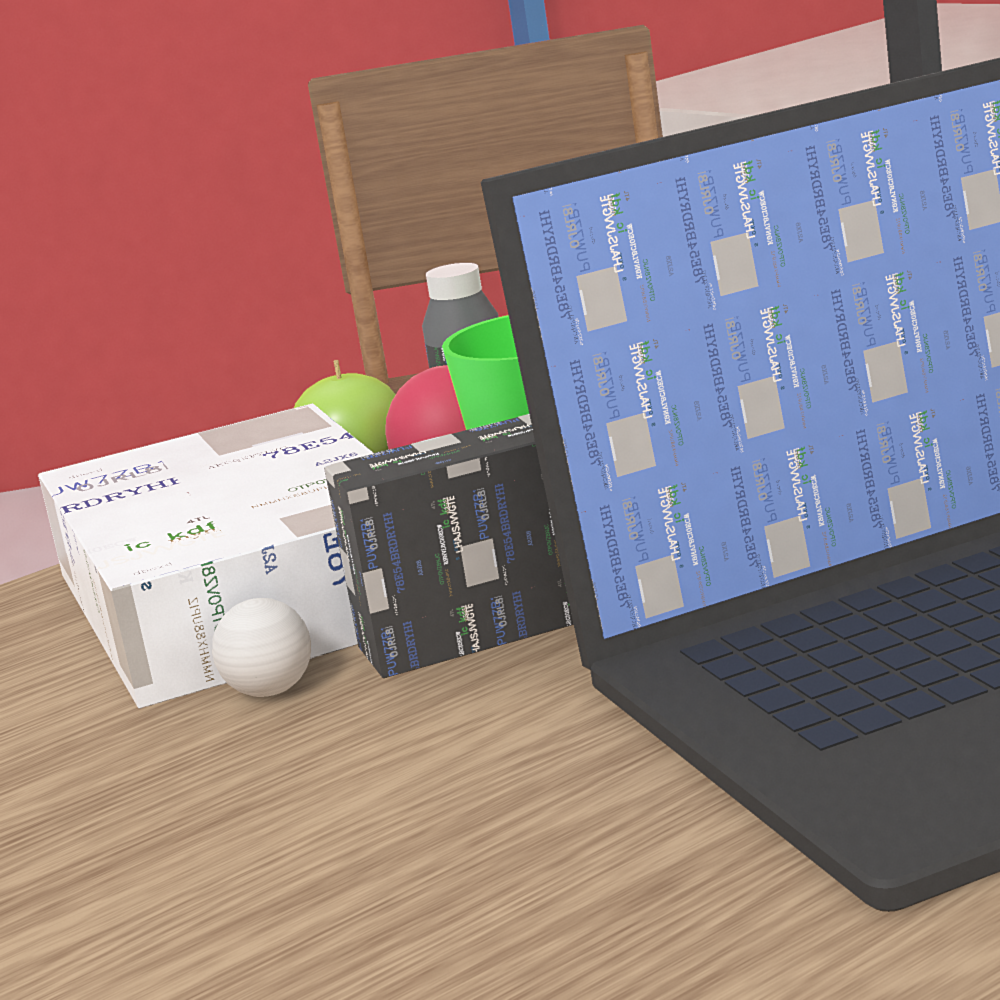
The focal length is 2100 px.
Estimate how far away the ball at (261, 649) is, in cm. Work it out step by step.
Actual size: about 4.2 cm
Endpoints: (261, 598), (261, 696)
Size in the image = 696 - 598 = 98 px
Distance = focal length * actual size / size in the image = 2100 * 4.2 / 98 = 90.0 cm
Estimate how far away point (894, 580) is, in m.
0.896
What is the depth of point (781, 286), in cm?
87.7
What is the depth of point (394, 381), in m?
2.674
